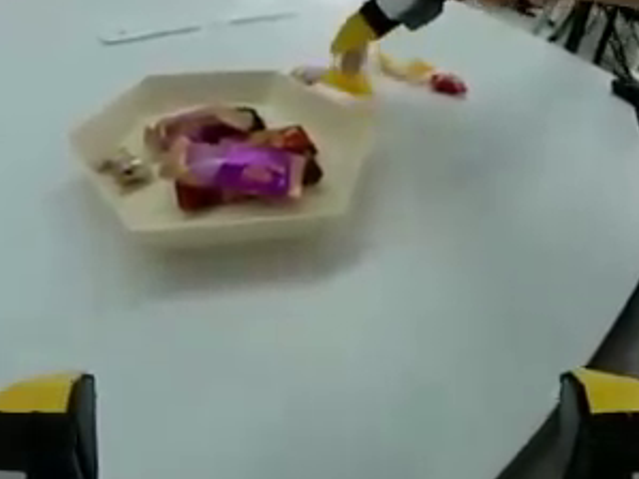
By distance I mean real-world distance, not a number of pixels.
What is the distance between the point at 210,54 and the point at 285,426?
413 mm

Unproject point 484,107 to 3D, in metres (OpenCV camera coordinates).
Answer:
(0.173, -0.135, 0.438)

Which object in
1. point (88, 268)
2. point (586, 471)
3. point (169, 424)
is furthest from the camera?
point (88, 268)

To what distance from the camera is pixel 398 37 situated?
1.880 ft

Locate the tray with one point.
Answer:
(142, 210)

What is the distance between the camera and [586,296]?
0.840ft

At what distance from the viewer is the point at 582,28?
2.665ft

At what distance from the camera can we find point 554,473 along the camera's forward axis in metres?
0.173

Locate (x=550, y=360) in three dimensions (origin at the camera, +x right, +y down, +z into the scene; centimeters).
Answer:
(12.5, 7.0, 21.9)

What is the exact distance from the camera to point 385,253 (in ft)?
0.883

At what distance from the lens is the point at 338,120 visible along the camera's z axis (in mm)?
335

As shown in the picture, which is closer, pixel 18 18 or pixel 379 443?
pixel 379 443

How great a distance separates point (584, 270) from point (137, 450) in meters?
0.286

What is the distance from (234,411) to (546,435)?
0.487ft

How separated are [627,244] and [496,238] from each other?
12.3 centimetres

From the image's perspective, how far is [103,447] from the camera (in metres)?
0.163

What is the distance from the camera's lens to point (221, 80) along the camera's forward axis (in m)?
0.356
